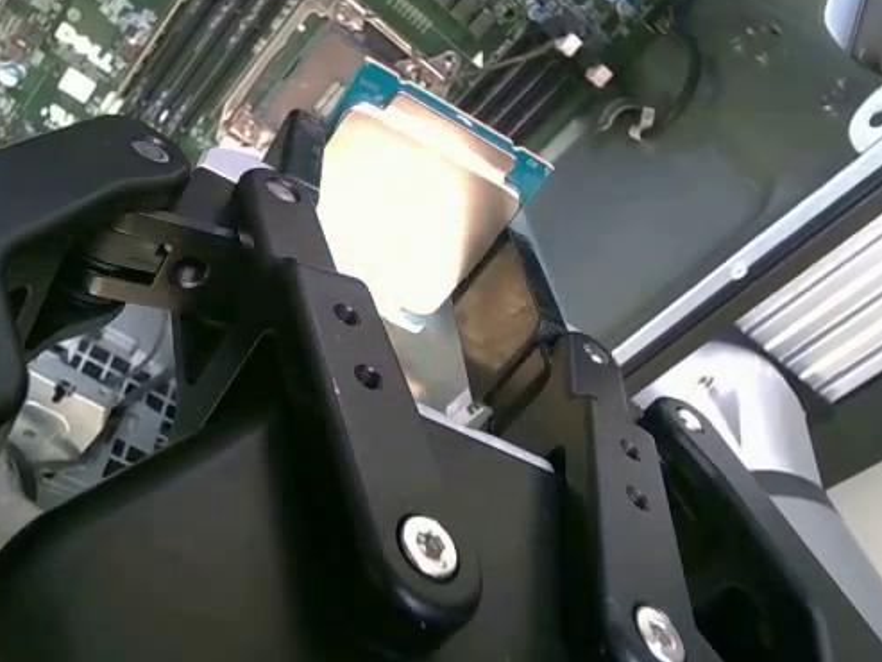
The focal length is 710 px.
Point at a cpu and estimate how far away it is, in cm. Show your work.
Pixel: (410, 206)
Endpoints: (326, 152), (488, 254)
Size in the image = √((488 - 326)² + (254 - 152)²) = 191 px
Physical size ≈ 4.1 cm
Distance = focal length × physical size / size in the image = 710 × 4.1 / 191 = 15.2 cm
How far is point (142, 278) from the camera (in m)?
0.100
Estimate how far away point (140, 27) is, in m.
0.305
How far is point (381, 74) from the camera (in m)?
0.133
